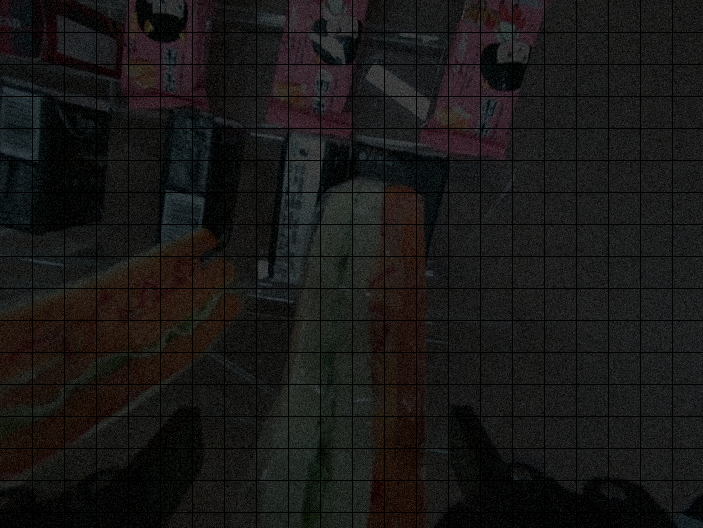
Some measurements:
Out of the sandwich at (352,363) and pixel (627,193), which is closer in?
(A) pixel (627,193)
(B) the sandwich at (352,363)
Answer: B
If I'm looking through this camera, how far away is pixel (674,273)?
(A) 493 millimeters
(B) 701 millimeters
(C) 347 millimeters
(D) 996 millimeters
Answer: C
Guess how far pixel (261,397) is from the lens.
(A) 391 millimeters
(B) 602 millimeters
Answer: A
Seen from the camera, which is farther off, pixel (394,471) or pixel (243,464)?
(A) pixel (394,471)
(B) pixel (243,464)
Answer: B
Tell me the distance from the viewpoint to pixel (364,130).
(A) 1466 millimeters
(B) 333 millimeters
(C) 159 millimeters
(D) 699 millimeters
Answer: B
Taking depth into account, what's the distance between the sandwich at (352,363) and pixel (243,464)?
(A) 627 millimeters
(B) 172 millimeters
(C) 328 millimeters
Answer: C
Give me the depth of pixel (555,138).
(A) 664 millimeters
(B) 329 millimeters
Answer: B
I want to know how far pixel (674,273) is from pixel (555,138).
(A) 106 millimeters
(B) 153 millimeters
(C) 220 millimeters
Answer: B
